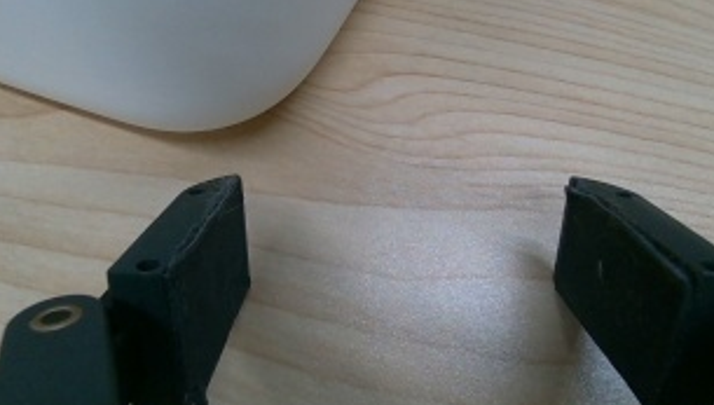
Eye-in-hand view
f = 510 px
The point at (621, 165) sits 11.9 cm from the camera.
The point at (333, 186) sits 11.6 cm from the camera.
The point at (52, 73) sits 10.4 cm from the camera.
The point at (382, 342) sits 10.0 cm from the camera.
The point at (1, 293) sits 10.5 cm from the camera.
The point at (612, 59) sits 13.4 cm from the camera.
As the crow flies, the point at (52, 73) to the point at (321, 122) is 5.8 cm.
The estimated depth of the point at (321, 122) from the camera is 12.5 cm.
